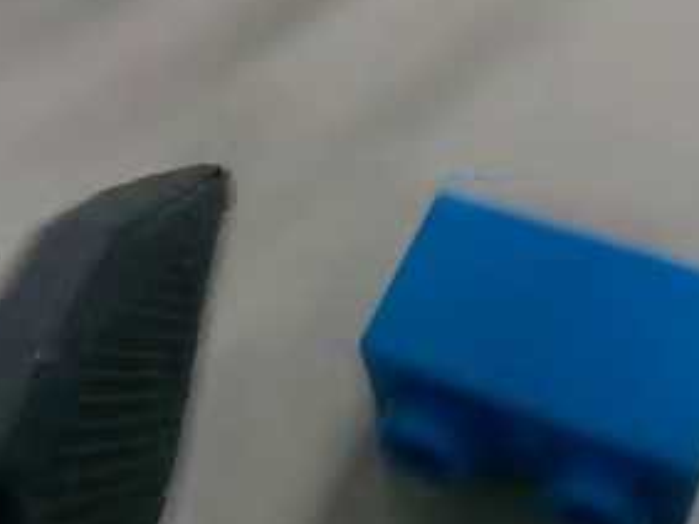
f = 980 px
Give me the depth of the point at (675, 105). 12.3 centimetres
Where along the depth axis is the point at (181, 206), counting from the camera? 9.5 centimetres
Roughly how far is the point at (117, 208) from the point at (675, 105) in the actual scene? 7.4 centimetres
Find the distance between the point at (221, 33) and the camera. 14.5 centimetres
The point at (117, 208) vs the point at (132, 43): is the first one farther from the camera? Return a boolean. false
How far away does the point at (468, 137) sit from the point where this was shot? 12.5 centimetres
